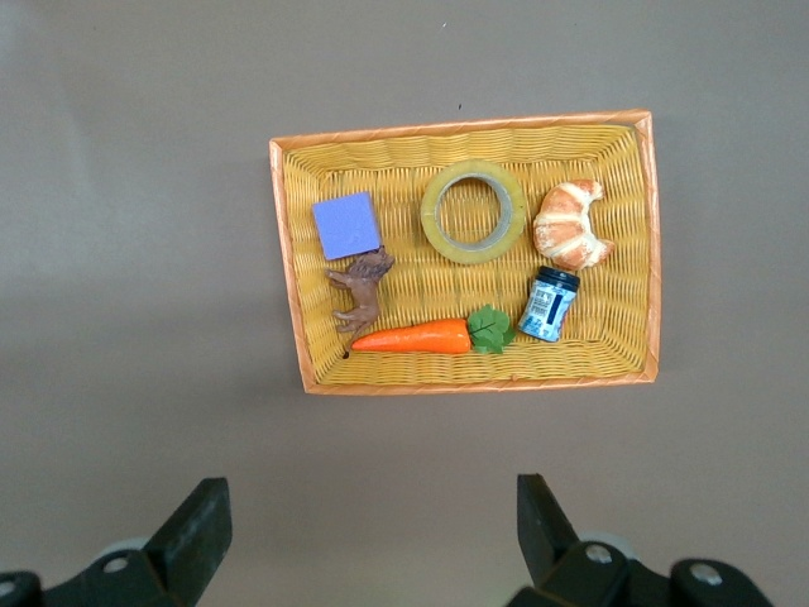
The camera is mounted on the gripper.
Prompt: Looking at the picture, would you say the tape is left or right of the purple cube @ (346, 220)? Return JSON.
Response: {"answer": "right"}

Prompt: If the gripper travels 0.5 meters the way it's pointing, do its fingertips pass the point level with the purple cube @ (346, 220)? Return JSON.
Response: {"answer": true}

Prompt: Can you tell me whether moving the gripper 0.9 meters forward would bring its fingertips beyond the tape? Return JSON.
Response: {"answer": true}

